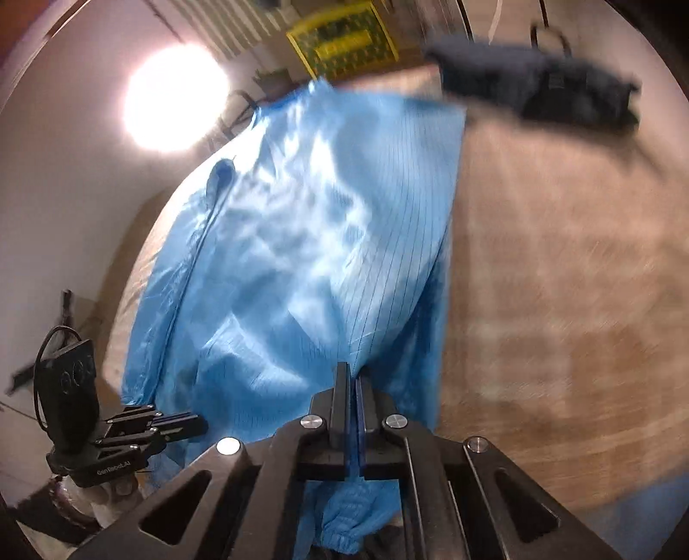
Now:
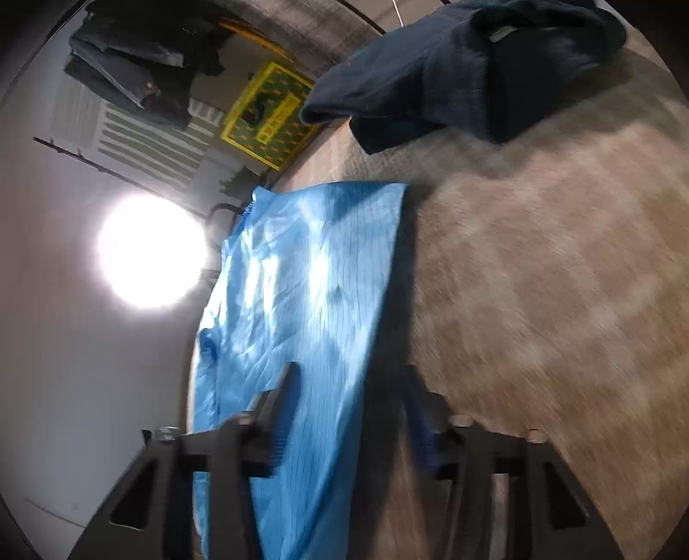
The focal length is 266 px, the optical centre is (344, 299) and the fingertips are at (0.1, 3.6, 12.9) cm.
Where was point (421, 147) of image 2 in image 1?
[476, 101]
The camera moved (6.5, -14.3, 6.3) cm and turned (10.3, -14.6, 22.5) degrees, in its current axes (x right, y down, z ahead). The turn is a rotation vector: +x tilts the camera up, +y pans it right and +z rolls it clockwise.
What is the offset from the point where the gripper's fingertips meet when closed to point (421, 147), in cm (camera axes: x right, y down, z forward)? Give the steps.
In image 1: (476, 101)
Lens distortion: too large to triangulate
Depth ~ 18.0 cm
Right of the camera ~ 6.2 cm
Down from the camera ~ -12.1 cm
From the fingertips = (right, down, depth) - fingertips = (6.2, -12.1, 18.0) - (0.1, 3.6, 12.9) = (6.1, -15.7, 5.1) cm
If I closed now, would that point be between the fingertips? no
